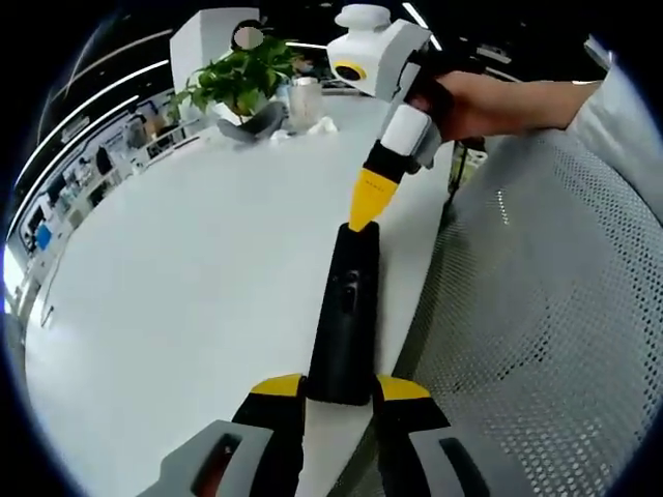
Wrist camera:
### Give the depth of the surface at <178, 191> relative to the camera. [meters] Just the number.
0.316

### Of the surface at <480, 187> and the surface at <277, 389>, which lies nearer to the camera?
surface at <277, 389>

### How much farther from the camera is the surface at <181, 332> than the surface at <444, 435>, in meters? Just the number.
0.092

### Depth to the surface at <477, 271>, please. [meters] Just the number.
0.161

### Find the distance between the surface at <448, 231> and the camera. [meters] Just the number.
0.228

